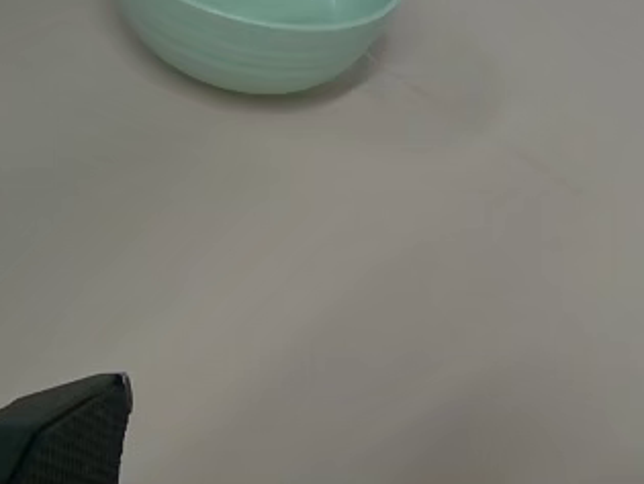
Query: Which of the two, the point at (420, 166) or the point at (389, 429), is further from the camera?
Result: the point at (420, 166)
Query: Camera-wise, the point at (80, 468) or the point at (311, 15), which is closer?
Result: the point at (80, 468)
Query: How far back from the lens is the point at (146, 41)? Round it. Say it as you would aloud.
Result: thirty-three centimetres
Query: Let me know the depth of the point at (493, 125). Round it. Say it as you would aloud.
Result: thirty-nine centimetres
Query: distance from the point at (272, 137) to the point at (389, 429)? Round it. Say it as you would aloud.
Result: fourteen centimetres
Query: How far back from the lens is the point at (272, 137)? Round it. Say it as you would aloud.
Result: thirty-four centimetres
